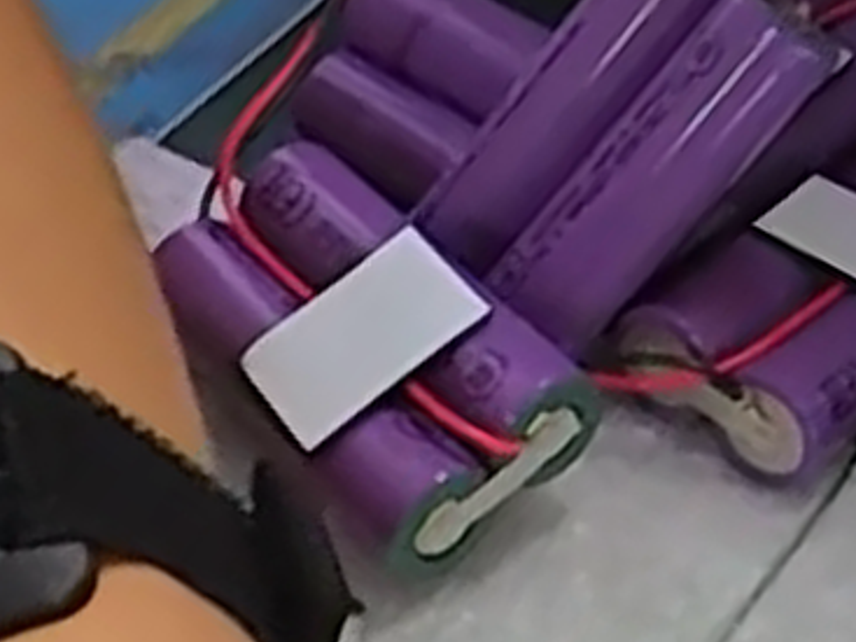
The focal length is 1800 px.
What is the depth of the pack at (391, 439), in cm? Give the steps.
Edge pixels: (257, 165), (536, 486)
Actual span ≈ 6.0 cm
Span in pixels = √((536 - 257)² + (486 - 165)²) = 425 px
Distance from the camera = focal length · actual span / span in pixels = 1800 · 6.0 / 425 = 25.4 cm
